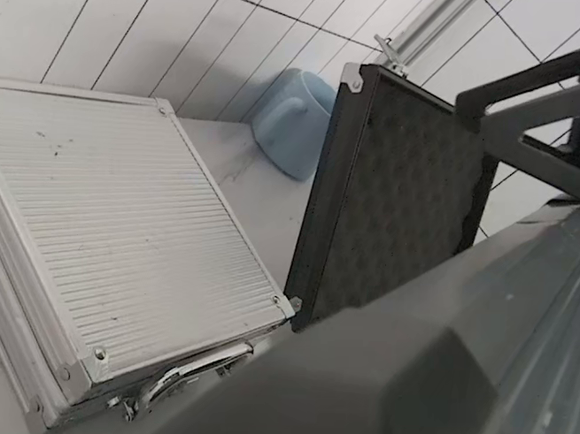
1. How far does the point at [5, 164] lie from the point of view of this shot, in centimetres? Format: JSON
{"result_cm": 31.9}
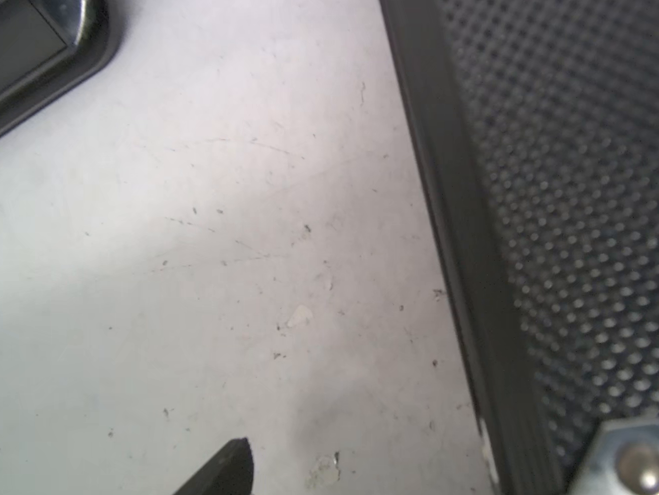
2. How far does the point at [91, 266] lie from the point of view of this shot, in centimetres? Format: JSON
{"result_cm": 13.6}
